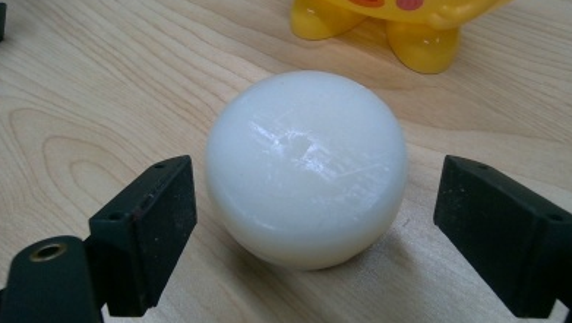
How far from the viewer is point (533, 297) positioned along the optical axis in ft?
0.212

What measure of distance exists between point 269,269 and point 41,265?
0.072 m

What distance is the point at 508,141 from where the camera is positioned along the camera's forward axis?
134mm

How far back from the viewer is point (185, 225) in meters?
0.088

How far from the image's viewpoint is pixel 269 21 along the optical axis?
0.589 feet

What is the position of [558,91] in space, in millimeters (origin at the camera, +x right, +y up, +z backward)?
(127, 33, -146)

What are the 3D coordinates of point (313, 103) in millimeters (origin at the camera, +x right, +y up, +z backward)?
(9, 18, -99)

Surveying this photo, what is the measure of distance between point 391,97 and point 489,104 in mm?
44

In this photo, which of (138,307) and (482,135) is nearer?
(138,307)

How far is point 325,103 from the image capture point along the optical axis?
0.099 meters

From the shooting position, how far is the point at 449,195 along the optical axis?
88 mm

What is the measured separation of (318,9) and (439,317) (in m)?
0.145

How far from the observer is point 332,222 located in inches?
3.43

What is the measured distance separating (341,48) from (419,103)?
0.049m

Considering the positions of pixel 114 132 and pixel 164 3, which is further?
pixel 164 3

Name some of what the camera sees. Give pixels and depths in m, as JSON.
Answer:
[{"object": "ball", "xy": [306, 165], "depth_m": 0.091}]

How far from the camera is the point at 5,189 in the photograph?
13.7 cm
